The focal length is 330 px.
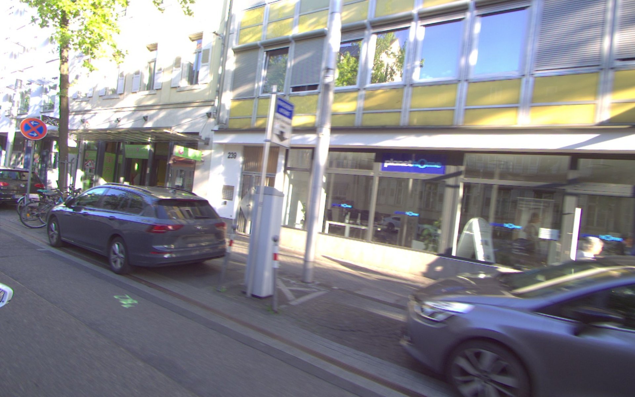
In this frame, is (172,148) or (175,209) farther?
(172,148)

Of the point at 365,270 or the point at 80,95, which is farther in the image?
the point at 80,95

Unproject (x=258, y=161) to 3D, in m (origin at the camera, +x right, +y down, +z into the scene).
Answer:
(-2.27, -1.65, 12.21)

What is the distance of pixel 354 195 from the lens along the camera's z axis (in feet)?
47.6

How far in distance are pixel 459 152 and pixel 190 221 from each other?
6134 millimetres

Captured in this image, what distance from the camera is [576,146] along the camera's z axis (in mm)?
6358

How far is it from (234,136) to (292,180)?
2.48 metres

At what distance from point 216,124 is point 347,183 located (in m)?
5.90

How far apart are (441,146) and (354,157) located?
12.1 ft

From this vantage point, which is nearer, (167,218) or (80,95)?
(167,218)

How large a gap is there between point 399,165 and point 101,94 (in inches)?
631

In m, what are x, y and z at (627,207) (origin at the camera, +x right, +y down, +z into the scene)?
(8.24, 0.01, 8.70)

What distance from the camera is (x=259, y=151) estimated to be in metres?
12.2

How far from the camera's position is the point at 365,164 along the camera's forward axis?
12467mm

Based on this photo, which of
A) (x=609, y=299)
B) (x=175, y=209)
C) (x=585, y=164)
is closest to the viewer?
(x=609, y=299)

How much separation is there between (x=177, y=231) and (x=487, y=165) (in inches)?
330

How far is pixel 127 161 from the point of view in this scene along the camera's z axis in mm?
16691

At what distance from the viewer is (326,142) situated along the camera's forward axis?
245 inches

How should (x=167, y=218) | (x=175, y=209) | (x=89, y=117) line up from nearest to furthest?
(x=167, y=218), (x=175, y=209), (x=89, y=117)

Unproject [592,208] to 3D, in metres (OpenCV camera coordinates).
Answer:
(8.68, 0.04, 10.36)

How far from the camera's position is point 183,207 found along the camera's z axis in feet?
18.9

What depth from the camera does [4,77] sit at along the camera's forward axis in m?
24.3

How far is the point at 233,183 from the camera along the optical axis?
1154 centimetres
